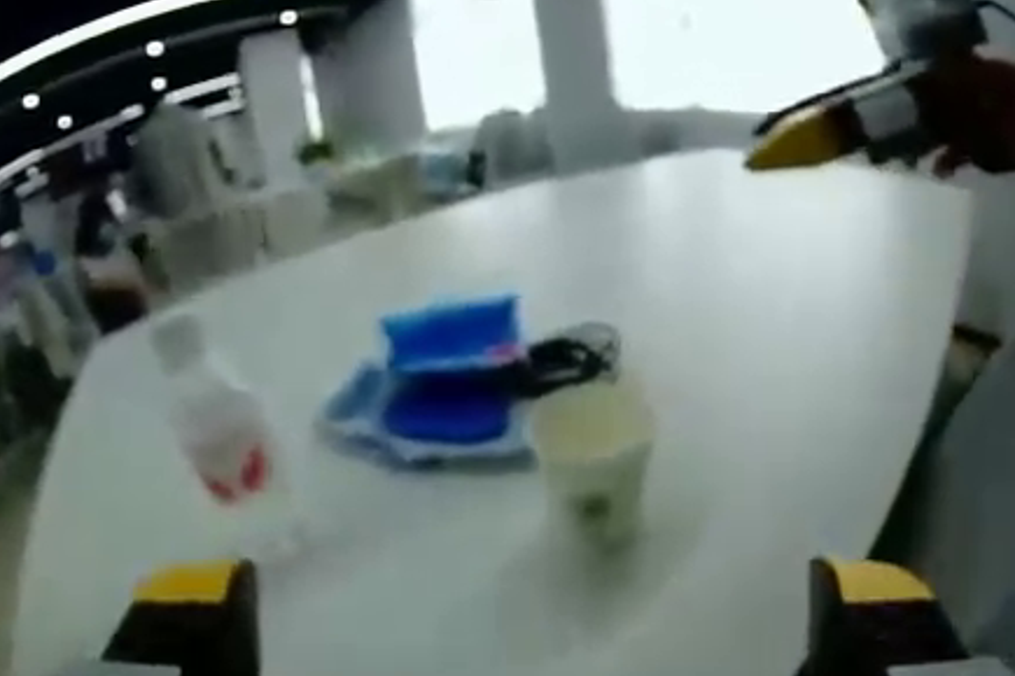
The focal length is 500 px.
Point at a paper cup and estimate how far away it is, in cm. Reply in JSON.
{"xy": [586, 430], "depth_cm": 28.6}
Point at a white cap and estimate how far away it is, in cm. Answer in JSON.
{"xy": [176, 332], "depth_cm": 22.0}
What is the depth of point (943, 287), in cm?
52.0
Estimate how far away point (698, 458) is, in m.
0.336
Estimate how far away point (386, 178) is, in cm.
336.1
